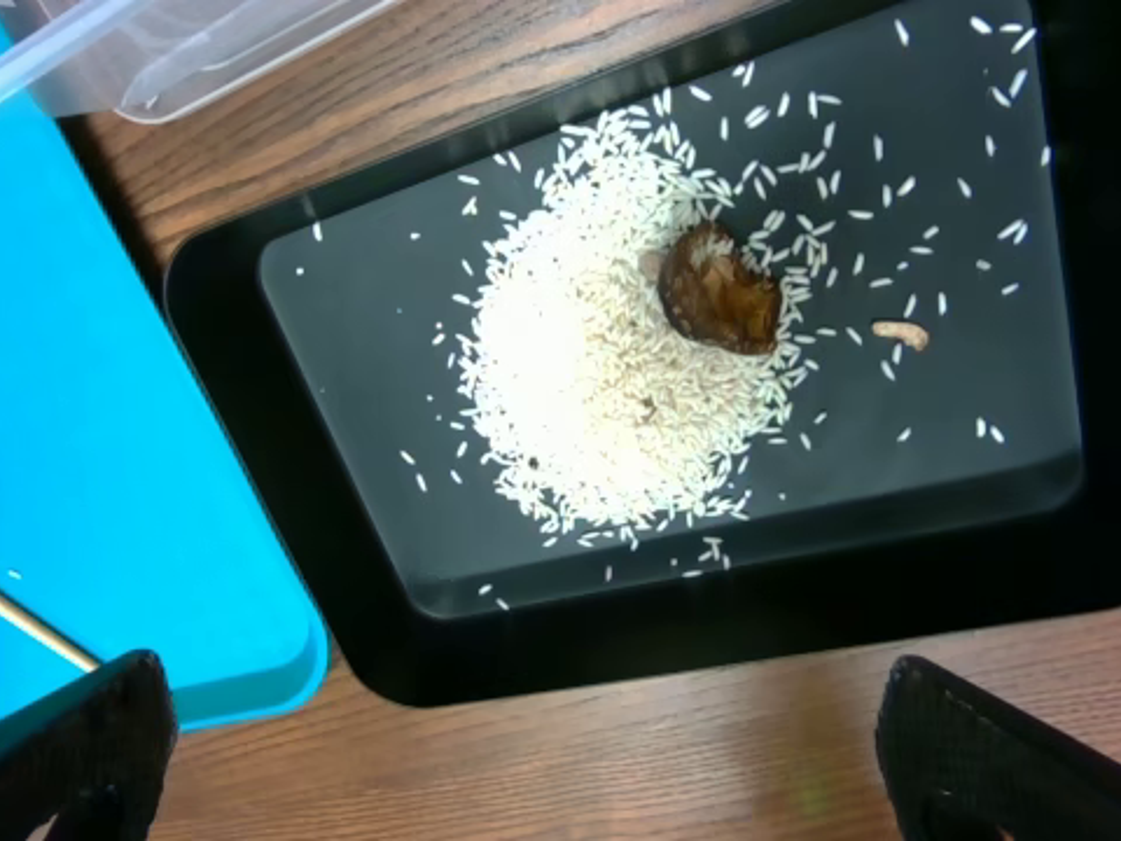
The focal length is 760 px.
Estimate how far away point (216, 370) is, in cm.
25.5
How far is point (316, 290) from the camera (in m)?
0.269
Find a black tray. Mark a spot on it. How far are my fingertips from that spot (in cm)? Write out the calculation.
Where the fingertips would meet: at (519, 695), depth ≈ 9.5 cm
Black tray: at (1112, 279), depth ≈ 20.8 cm
Forward = object depth - fingertip depth = 20.8 - 9.5 = 11.3 cm
Right of the fingertips ≈ 16.4 cm
Down from the fingertips ≈ -7.3 cm
Distance = √(forward² + right² + down²) = √(11.3² + 16.4² + (-7.3)²) = 21.2 cm
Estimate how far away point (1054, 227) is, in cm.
21.6
